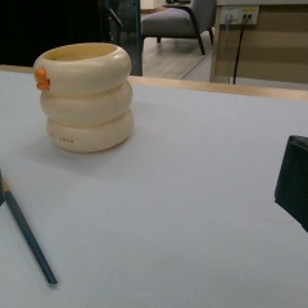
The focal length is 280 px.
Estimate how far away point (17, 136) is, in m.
0.346
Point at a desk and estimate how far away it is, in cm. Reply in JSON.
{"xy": [210, 179], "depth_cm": 24.9}
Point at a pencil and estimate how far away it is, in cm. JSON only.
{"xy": [28, 236], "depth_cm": 20.3}
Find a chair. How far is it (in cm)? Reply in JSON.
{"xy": [180, 22], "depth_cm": 296.8}
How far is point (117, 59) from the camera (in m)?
0.273
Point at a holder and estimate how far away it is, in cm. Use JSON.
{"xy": [85, 96], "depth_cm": 27.0}
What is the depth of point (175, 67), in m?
2.824
